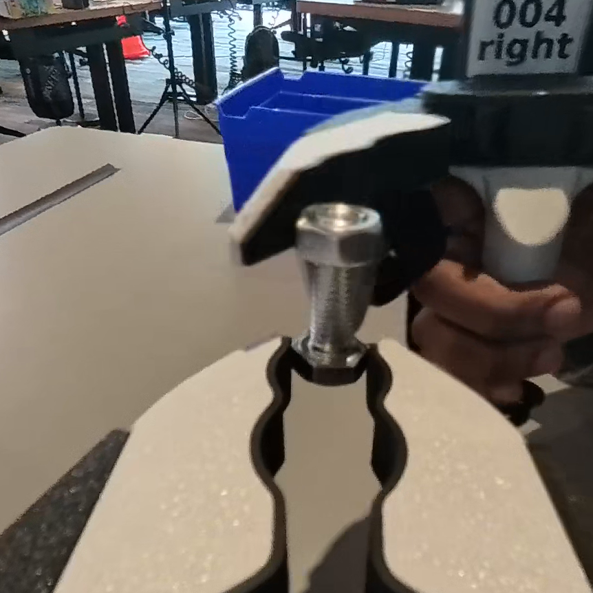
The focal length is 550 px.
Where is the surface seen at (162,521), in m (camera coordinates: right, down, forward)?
(-0.019, 0.032, 0.075)

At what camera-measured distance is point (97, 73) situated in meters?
3.267

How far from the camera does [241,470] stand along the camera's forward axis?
3.31 inches

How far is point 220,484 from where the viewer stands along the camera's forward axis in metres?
0.081

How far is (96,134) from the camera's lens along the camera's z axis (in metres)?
0.825

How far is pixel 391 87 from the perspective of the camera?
666 mm

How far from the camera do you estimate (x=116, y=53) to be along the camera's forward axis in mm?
3359

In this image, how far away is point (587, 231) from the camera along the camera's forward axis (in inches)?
7.95

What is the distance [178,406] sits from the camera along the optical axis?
0.329 ft

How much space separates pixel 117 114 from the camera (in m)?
3.515
